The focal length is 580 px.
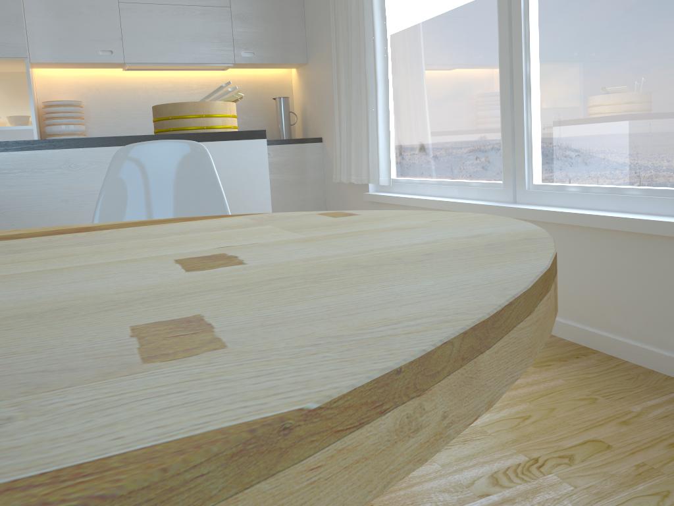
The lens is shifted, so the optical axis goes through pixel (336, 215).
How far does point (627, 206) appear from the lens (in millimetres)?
2178

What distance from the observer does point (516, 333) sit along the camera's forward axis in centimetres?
44

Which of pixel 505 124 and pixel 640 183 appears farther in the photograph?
pixel 505 124

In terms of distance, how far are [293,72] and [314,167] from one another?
0.97 m

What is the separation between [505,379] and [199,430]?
251 mm

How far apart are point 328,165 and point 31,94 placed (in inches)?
82.3

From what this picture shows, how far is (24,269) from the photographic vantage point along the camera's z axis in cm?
68

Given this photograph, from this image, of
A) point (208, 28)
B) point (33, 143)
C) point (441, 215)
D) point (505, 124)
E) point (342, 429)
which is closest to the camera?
point (342, 429)

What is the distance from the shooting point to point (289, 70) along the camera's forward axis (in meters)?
5.05

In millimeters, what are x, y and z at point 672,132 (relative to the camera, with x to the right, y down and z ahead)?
(1163, -291, 2021)

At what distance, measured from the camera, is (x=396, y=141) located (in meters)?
3.74

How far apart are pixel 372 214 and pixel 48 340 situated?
27.1 inches

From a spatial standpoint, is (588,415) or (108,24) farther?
(108,24)

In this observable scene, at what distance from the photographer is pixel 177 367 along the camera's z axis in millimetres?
330

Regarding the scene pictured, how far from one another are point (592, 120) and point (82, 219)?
2048mm

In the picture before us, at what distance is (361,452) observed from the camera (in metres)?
0.30

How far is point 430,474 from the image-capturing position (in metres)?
1.50

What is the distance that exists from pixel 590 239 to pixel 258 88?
3.36 meters

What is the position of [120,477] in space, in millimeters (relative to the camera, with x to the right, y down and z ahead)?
(-81, 98, 218)

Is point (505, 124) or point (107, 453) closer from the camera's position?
point (107, 453)

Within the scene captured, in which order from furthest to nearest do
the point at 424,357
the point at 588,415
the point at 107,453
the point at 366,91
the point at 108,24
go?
the point at 108,24
the point at 366,91
the point at 588,415
the point at 424,357
the point at 107,453

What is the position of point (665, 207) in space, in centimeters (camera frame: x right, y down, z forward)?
(115, -3, 204)

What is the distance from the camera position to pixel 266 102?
16.4 feet
